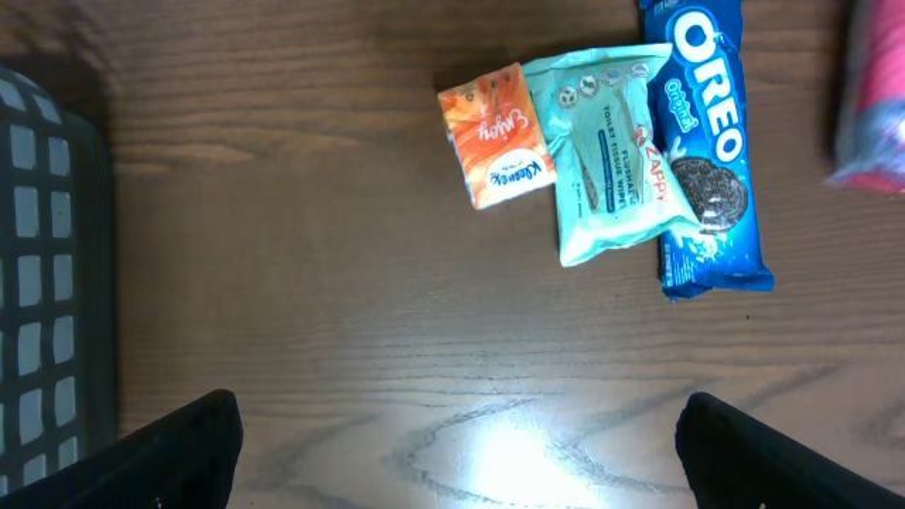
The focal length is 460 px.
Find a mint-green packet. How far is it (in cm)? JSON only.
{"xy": [620, 197], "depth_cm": 25.8}
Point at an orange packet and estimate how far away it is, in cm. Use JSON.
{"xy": [488, 106], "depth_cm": 27.1}
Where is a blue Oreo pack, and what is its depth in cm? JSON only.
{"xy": [711, 256], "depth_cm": 26.5}
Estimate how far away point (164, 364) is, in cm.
31.9
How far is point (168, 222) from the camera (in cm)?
31.7
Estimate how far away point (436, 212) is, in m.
0.306
